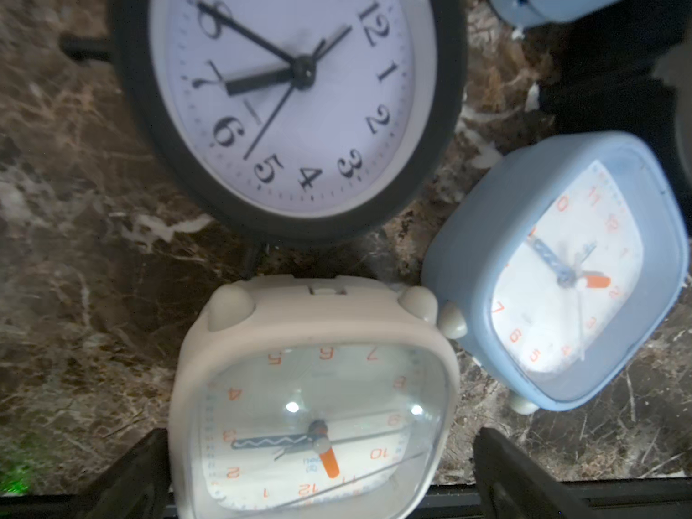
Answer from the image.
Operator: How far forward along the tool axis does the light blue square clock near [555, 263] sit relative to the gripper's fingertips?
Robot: 4.8 cm
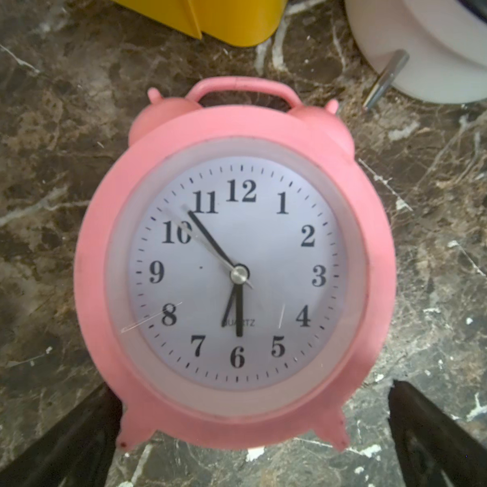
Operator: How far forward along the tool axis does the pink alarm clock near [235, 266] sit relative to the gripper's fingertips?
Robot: 2.3 cm
